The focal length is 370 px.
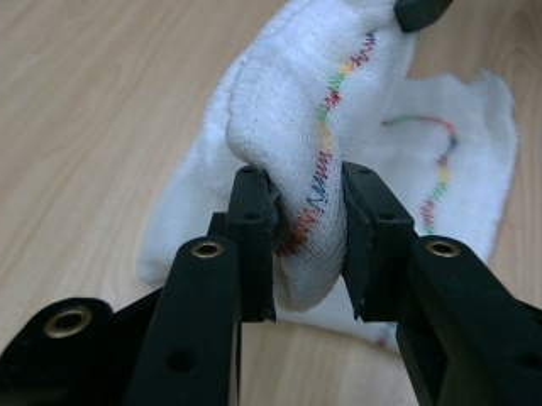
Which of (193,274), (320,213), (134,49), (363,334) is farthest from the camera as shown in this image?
(134,49)

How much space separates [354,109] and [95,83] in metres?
0.185

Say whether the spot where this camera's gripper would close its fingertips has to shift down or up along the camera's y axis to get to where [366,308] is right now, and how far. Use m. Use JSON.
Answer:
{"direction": "down", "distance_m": 0.021}

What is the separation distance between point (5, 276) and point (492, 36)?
30.1cm

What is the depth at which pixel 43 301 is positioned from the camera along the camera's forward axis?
163mm

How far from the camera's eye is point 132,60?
0.238 meters

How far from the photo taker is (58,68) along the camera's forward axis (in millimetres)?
240

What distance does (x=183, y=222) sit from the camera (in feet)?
0.573

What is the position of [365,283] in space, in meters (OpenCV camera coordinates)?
(0.020, 0.018, 0.080)

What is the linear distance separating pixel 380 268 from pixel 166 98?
182mm

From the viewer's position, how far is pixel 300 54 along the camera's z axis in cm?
10.9

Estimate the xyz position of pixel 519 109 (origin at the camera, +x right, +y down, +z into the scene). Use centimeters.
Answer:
(13.6, -5.2, 19.8)

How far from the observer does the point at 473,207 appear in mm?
170

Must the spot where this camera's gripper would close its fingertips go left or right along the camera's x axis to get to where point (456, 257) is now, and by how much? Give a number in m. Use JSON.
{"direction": "right", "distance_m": 0.024}

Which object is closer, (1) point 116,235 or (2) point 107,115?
(1) point 116,235

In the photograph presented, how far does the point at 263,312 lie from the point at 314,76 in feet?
0.224

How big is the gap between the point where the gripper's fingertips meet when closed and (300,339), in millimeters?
64

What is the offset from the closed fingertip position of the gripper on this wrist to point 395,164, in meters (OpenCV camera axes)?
(0.051, -0.021, 0.073)

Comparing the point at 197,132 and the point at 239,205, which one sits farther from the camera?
the point at 197,132

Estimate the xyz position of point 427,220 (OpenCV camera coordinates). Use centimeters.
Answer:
(7.3, 0.8, 16.9)

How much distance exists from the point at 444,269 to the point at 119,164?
0.575 ft

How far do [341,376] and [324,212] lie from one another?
0.080 metres

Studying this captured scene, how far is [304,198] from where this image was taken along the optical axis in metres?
0.092

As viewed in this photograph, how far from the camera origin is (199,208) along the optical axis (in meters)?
0.176

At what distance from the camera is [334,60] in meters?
0.113

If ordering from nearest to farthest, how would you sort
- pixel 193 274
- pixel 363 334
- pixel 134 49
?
pixel 193 274 < pixel 363 334 < pixel 134 49

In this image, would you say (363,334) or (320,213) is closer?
(320,213)
